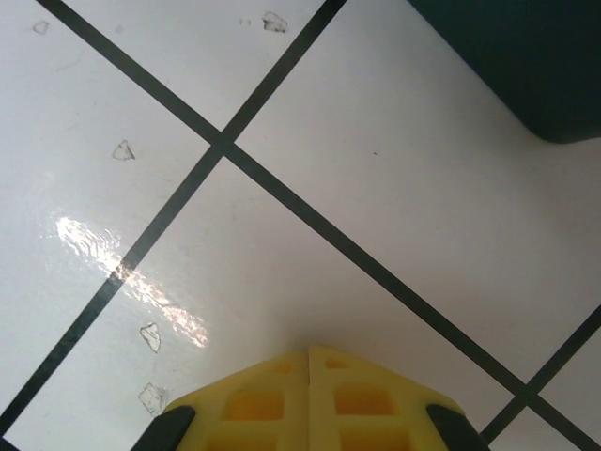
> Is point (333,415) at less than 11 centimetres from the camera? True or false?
true
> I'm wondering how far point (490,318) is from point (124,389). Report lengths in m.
around 0.096 metres
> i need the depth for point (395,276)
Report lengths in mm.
around 92 millimetres
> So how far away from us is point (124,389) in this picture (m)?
around 0.096 metres
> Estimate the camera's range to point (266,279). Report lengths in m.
around 0.093 metres
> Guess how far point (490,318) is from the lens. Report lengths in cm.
around 9.3 centimetres
